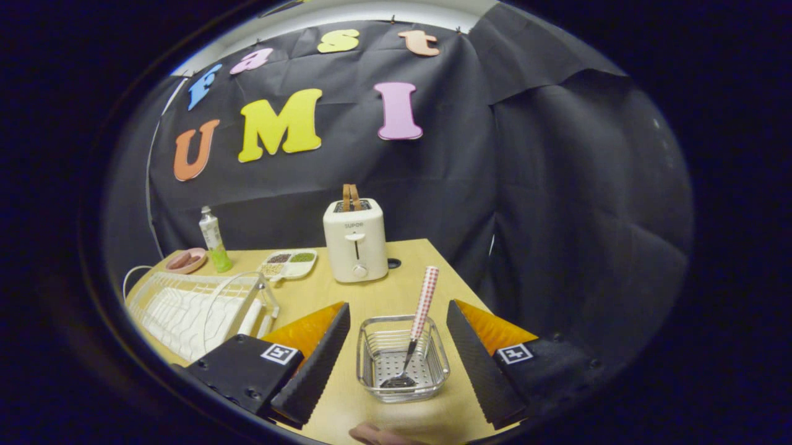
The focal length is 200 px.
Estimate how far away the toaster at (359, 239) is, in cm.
41.4
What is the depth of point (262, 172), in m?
0.586
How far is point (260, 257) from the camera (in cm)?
53.2
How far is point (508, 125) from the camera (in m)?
0.615
